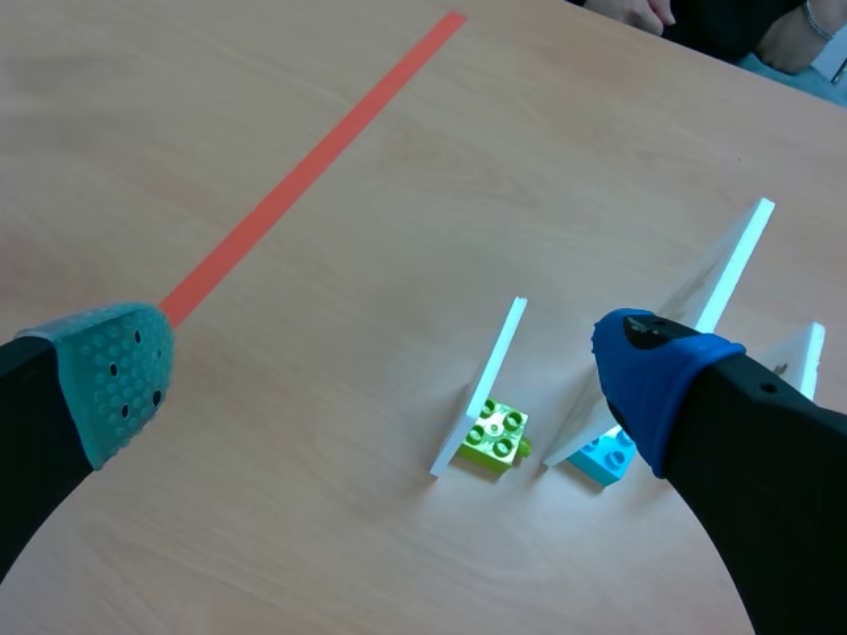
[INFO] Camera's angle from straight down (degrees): 29
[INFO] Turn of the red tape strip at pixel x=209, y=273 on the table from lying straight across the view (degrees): 61
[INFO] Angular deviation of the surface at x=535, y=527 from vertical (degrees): 90
